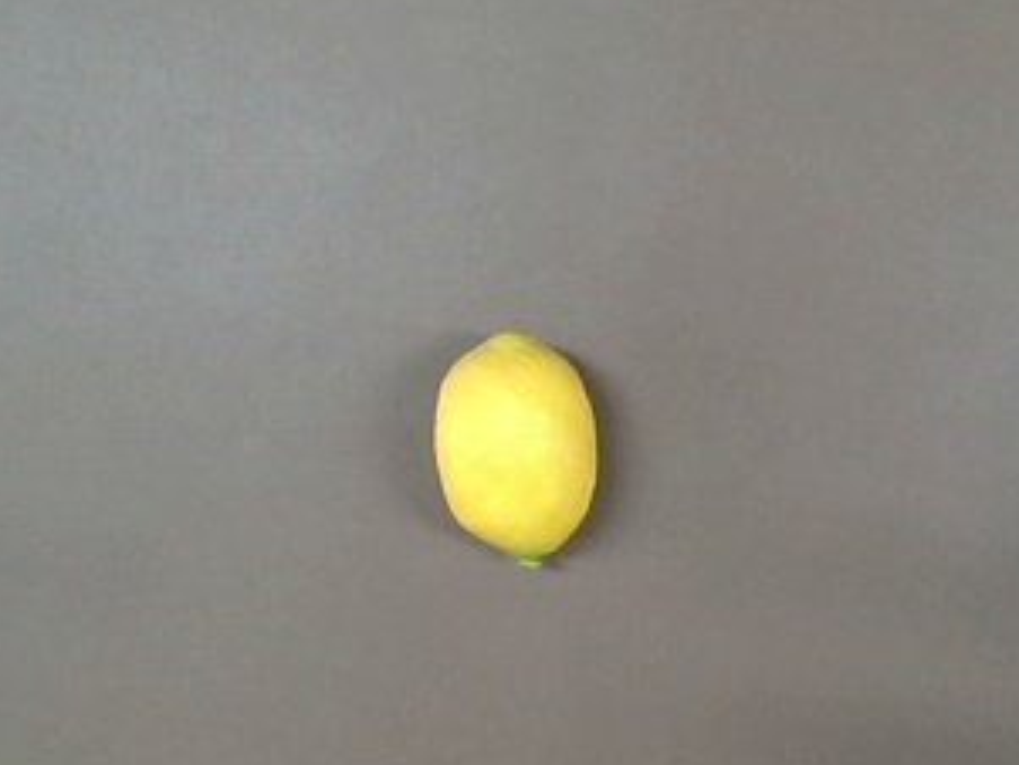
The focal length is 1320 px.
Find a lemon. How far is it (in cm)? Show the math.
Location: (512, 411)
Opposite edges: (514, 333), (514, 556)
Span in pixels = 556 - 333 = 223 px
Physical span ≈ 8.6 cm
Distance = focal length · physical span / span in pixels = 1320 · 8.6 / 223 = 50.9 cm
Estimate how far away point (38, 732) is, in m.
0.559
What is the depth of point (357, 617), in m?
0.556
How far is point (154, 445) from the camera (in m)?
0.549
